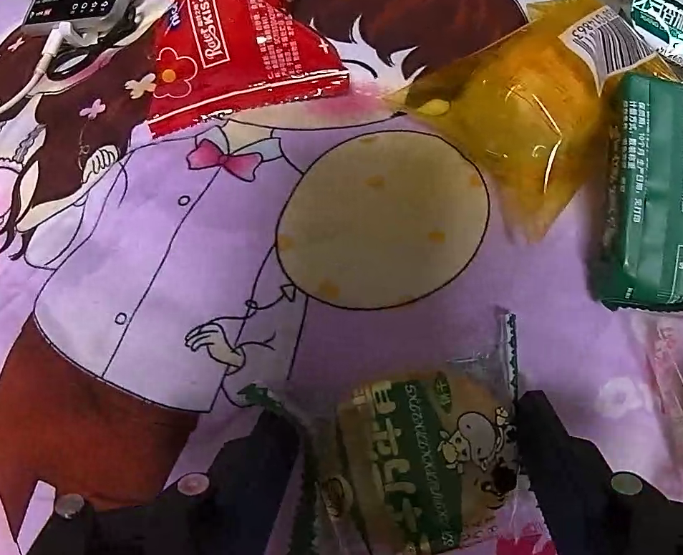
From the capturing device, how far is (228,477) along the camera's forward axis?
8.0cm

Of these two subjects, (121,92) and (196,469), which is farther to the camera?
(121,92)

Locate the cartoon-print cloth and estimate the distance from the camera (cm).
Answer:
[120,238], 13.5 cm

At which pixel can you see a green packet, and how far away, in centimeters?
(666, 196), 9.9 centimeters

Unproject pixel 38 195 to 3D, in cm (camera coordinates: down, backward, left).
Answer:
(-3.2, -14.2, 12.1)

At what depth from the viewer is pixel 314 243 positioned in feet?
0.429

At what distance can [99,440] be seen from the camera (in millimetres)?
117

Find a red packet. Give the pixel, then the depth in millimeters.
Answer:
[235, 31], 124 millimeters

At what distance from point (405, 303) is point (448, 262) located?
0.060ft

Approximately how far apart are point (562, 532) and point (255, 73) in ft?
0.506

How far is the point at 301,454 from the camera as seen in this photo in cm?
11.2

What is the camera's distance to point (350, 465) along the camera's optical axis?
0.309 ft

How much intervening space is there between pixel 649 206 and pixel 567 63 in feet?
0.158

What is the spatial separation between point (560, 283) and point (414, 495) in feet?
0.265

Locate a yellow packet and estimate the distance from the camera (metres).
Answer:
(512, 118), 0.109 metres

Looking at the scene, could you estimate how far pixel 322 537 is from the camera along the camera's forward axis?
0.349 feet

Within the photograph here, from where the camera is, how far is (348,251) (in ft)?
0.425

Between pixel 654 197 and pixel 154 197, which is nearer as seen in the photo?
pixel 654 197

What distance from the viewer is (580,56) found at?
0.103 meters

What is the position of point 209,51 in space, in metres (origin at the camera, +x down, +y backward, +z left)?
(-0.073, -0.127, 0.046)
